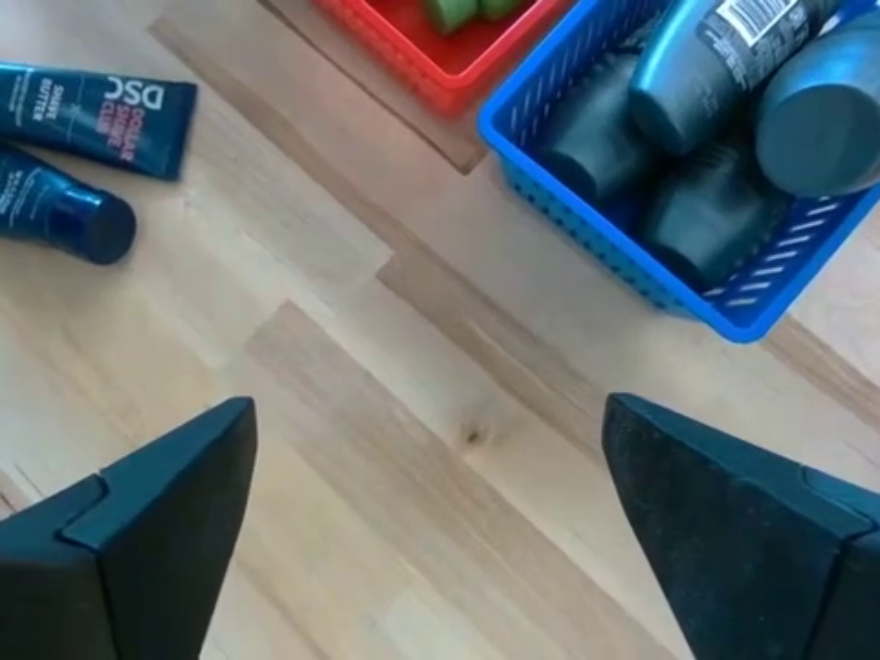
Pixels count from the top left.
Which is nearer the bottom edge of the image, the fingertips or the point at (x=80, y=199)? the fingertips
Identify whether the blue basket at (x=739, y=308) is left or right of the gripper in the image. right
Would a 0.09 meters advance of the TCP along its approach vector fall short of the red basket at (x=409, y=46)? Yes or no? yes
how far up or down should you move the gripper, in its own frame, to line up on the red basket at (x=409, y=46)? up 0.075 meters
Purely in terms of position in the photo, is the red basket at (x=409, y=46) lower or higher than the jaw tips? higher
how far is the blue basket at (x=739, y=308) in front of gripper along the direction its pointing ~0.090 meters
